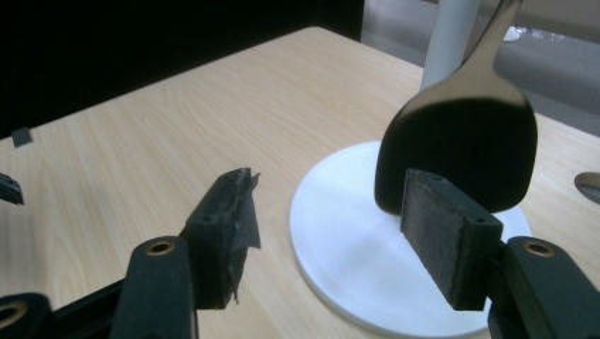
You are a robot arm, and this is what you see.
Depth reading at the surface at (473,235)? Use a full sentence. The estimated depth of the surface at (473,235) from the camera is 6.9 centimetres.
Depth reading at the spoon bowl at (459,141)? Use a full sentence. The estimated depth of the spoon bowl at (459,141) from the camera is 14.5 centimetres.
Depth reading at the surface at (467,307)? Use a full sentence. The estimated depth of the surface at (467,307) from the camera is 7.4 centimetres.
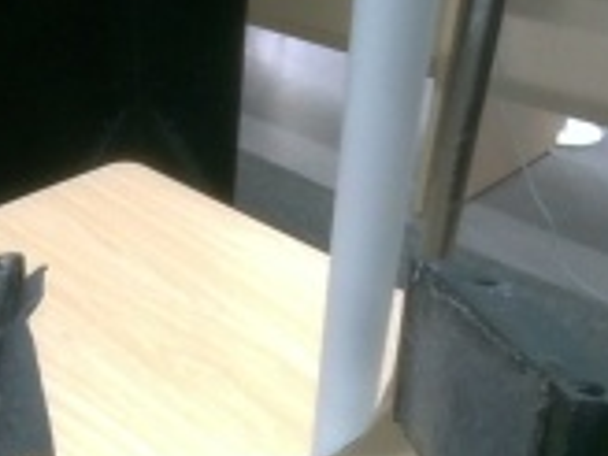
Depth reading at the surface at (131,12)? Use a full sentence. The estimated depth of the surface at (131,12) from the camera is 154.1 centimetres.
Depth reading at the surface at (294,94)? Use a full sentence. The estimated depth of the surface at (294,94) from the camera is 265.3 centimetres.
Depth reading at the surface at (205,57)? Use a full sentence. The estimated depth of the surface at (205,57) from the camera is 166.2 centimetres.
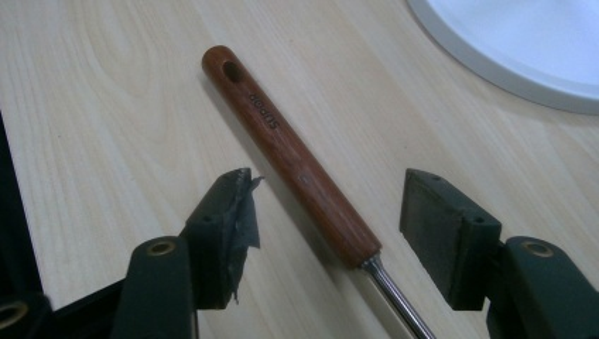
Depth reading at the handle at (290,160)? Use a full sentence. The estimated depth of the handle at (290,160) from the camera is 13.2 centimetres.
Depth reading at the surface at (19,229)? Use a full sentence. The estimated depth of the surface at (19,229) from the camera is 12.9 centimetres.
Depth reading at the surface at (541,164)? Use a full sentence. The estimated depth of the surface at (541,164) from the camera is 16.1 centimetres.
